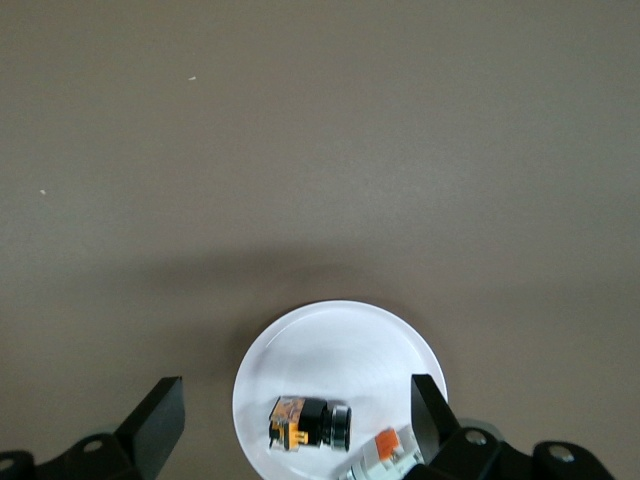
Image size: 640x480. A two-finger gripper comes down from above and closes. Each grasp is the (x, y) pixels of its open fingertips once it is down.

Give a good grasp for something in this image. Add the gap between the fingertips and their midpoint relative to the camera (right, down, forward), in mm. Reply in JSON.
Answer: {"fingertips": [[265, 430], [354, 430]], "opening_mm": 79, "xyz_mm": [-11, 167, 341]}

